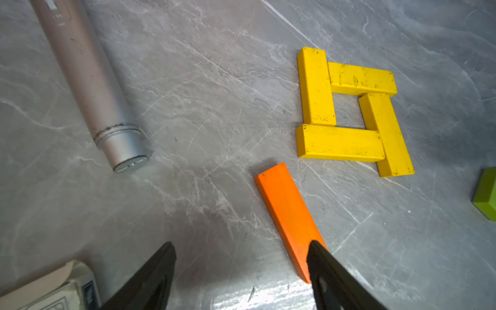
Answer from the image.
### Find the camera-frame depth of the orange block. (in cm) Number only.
15.3

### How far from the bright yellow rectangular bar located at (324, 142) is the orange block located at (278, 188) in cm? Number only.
6.6

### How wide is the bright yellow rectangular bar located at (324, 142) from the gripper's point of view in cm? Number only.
3.2

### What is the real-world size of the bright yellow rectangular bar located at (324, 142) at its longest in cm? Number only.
9.3

